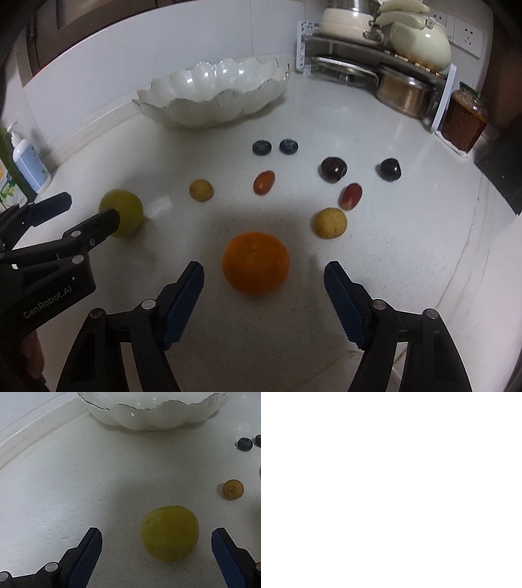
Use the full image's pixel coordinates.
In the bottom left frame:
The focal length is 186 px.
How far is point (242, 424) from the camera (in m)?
0.287
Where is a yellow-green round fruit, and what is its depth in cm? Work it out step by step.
Position in the image: (170, 533)
Opposite edges: (141, 539), (199, 528)
Size in the image = sqrt((199 - 141)^2 + (539 - 528)^2) = 59 px
Actual size ≈ 4.5 cm
Depth = focal length * actual size / size in the image = 186 * 4.5 / 59 = 14.2 cm
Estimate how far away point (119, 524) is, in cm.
18.7
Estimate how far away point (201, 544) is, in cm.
16.3
